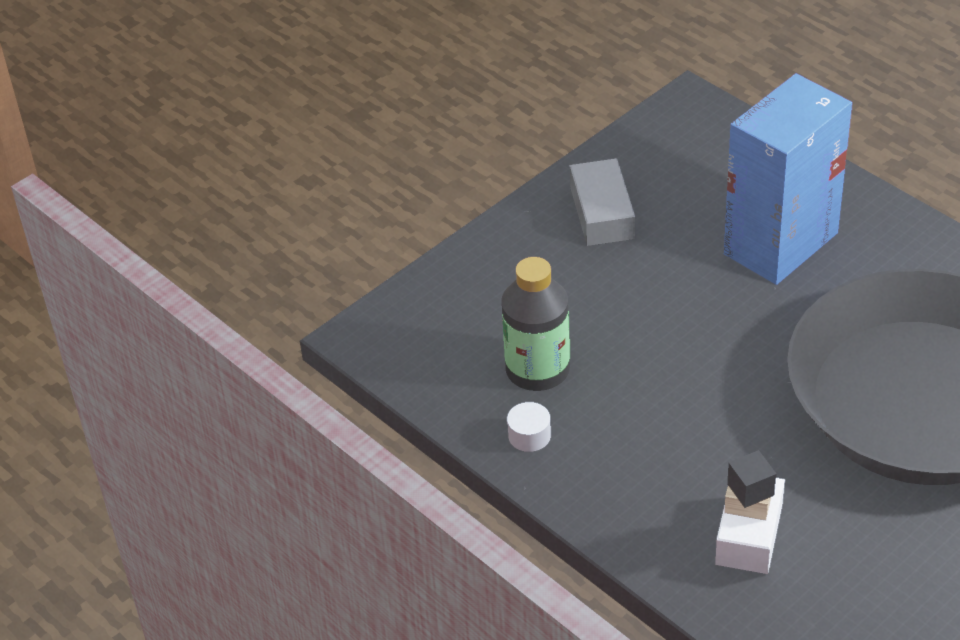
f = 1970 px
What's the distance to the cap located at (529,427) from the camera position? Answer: 170 centimeters or so.
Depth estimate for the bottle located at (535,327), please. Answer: Maybe 170 centimeters.
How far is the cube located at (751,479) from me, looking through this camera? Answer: That's 157 centimeters.
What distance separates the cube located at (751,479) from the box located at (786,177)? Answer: Straight line: 31 centimeters.
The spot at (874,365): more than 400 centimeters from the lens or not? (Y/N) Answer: N
